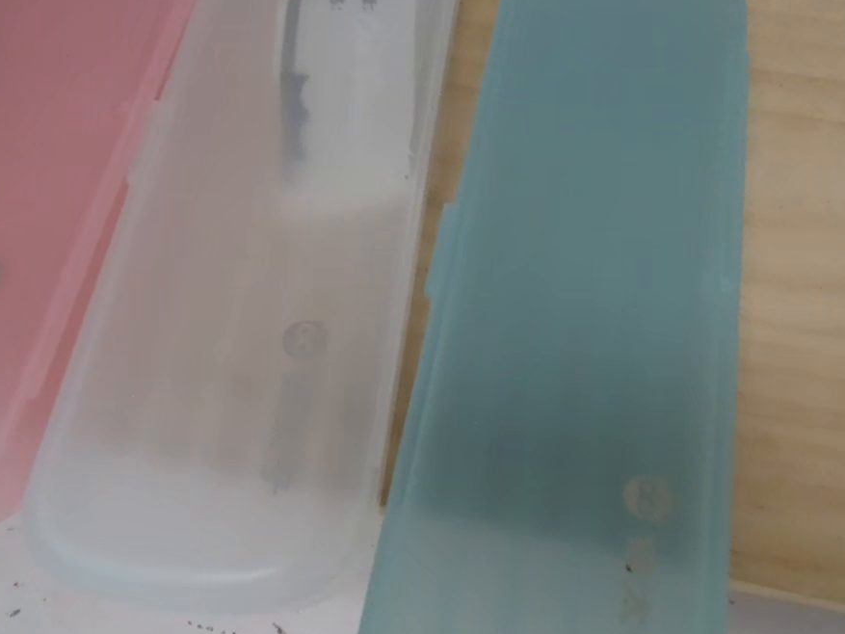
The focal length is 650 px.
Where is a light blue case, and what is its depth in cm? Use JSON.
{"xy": [544, 619], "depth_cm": 13.1}
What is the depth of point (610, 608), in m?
0.132
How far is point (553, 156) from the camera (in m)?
0.173
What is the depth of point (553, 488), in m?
0.141
